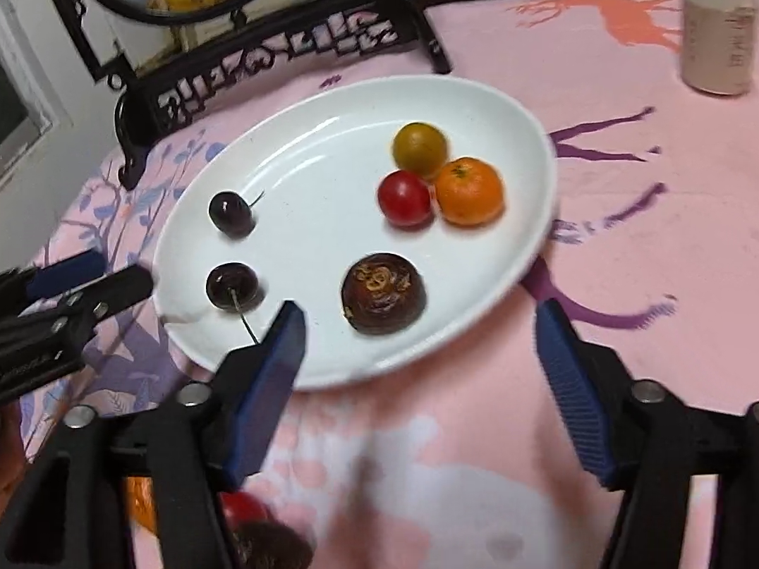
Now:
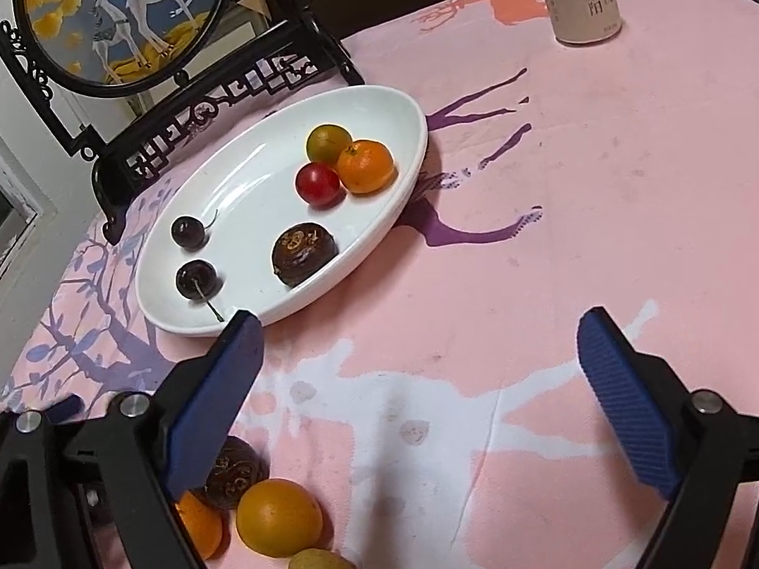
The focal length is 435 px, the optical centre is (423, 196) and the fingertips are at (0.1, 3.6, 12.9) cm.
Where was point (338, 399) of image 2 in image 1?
[413, 491]
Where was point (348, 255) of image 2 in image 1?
[447, 317]
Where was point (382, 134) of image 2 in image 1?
[493, 154]
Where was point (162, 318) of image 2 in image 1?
[180, 318]
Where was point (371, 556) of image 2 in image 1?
out of view
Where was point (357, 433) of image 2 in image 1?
[434, 536]
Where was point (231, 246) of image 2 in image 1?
[282, 252]
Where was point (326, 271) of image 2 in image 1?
[418, 333]
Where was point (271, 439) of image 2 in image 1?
[319, 520]
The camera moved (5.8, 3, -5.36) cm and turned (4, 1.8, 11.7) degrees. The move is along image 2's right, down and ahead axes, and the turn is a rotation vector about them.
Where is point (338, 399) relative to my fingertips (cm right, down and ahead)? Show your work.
Match in image 1: (413, 491)
Lens distortion: too large to triangulate
Depth by eye ≈ 19.2 cm
Right of the camera ≈ -4.1 cm
Down from the camera ≈ 9.9 cm
From the fingertips = (right, down, depth) - fingertips = (-4.1, 9.9, 19.2) - (0.1, 3.6, 12.9) = (-4.2, 6.3, 6.3) cm
Between the fingers? no
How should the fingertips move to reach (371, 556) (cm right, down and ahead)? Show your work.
Match in image 1: out of view, so can't triangulate
Depth by eye ≈ 12.8 cm
Right of the camera ≈ -2.1 cm
Down from the camera ≈ 14.4 cm
From the fingertips = (right, down, depth) - fingertips = (-2.1, 14.4, 12.8) - (0.1, 3.6, 12.9) = (-2.2, 10.8, -0.1) cm
Between the fingers? no
